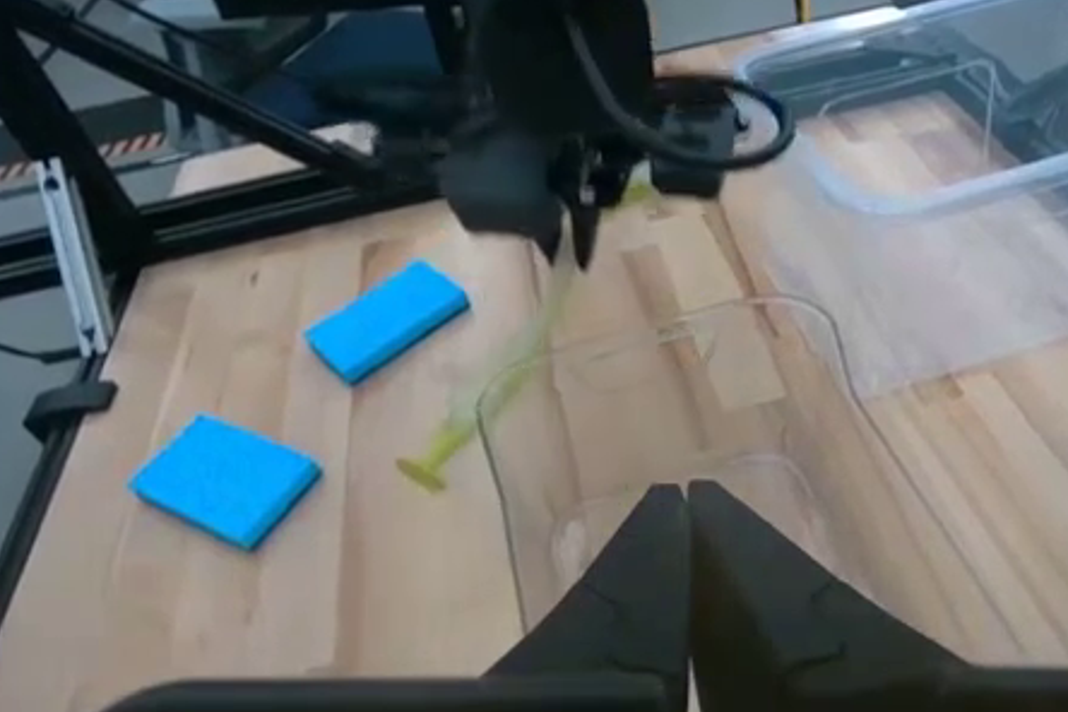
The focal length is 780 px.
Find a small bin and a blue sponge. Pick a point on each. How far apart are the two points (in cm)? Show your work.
Small bin: pixel (1037, 121), depth ≈ 55.3 cm
Blue sponge: pixel (224, 477), depth ≈ 46.7 cm
Difference in the image plane ≈ 59.1 cm
Depth difference = 55.3 - 46.7 = 8.6 cm
Distance = sqrt(difference in the image plane^2 + depth difference^2) = sqrt(59.1^2 + 8.6^2) = 59.7 cm
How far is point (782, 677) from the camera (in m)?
0.06
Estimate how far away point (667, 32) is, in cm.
271.5
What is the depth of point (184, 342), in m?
0.59
